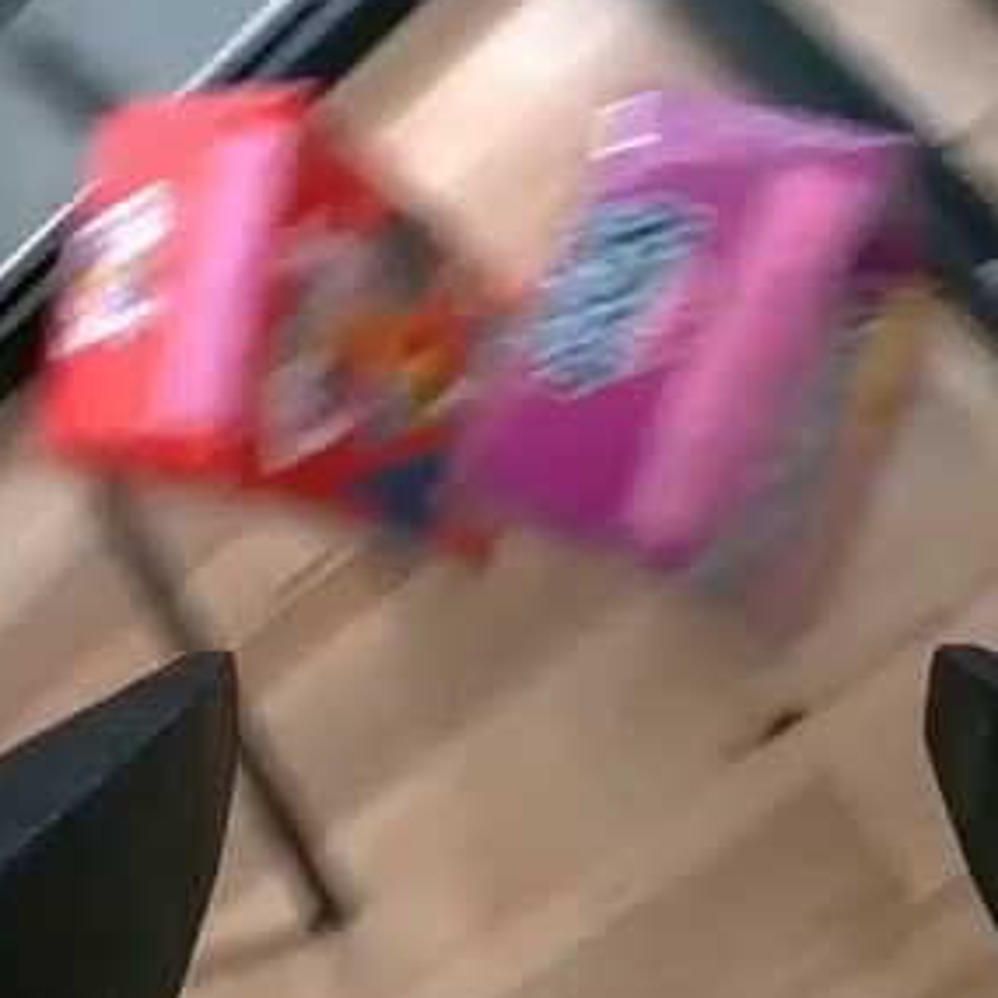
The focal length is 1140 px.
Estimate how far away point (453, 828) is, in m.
0.292
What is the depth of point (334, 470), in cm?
22.9
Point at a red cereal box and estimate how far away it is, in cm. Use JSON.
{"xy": [274, 320], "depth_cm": 20.9}
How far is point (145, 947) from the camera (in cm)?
8.4
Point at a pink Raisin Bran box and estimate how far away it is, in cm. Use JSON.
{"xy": [712, 344], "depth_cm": 17.7}
